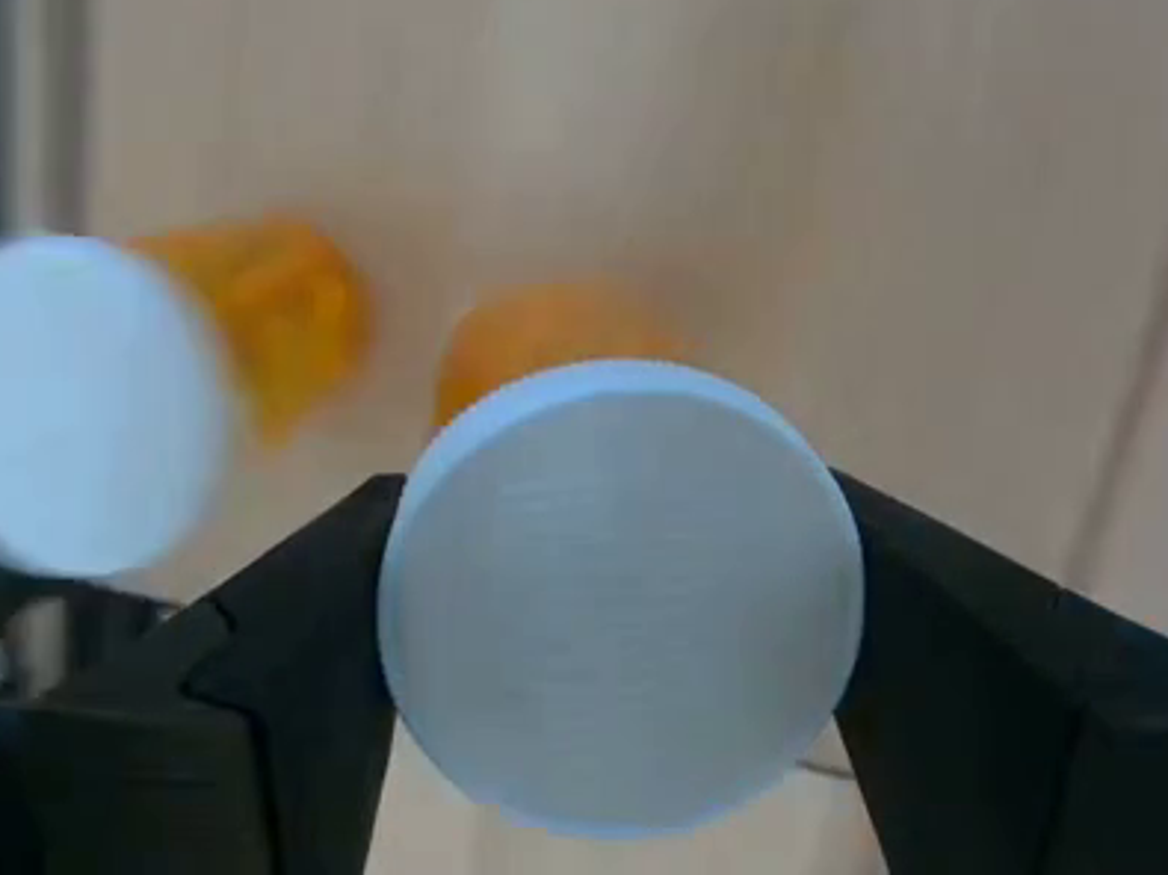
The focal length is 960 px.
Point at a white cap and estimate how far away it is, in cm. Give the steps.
Location: (622, 566)
Opposite edges: (379, 598), (861, 598)
Apparent span = 861 - 379 = 482 px
Physical span ≈ 4.2 cm
Distance = focal length × physical span / apparent span = 960 × 4.2 / 482 = 8.4 cm
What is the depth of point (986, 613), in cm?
7.1
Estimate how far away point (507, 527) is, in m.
0.081
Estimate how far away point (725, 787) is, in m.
0.085
